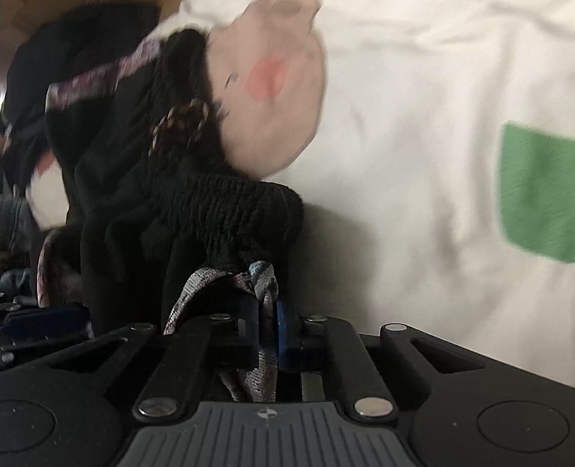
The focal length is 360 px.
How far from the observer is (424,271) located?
155mm

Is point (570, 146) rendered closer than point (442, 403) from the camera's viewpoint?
No

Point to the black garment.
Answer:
[183, 185]

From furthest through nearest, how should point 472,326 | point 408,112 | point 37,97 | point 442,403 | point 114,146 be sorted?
point 37,97
point 114,146
point 408,112
point 472,326
point 442,403

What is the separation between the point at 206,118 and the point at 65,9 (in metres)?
0.537

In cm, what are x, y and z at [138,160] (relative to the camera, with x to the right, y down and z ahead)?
(-12.1, -5.9, 28.0)

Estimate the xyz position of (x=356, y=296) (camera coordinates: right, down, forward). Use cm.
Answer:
(3.3, 3.1, 17.5)

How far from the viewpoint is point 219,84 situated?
0.283 metres

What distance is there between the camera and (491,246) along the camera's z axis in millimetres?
135

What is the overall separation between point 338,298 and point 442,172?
7.9 centimetres

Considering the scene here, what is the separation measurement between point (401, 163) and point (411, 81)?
4.5cm

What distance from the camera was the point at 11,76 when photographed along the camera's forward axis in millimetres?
528

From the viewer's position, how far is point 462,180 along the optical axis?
0.481 ft

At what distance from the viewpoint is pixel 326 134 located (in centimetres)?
20.4

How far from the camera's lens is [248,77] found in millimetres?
259

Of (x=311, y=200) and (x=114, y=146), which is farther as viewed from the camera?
(x=114, y=146)

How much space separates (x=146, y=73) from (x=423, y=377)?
0.363m

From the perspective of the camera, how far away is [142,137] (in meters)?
0.292
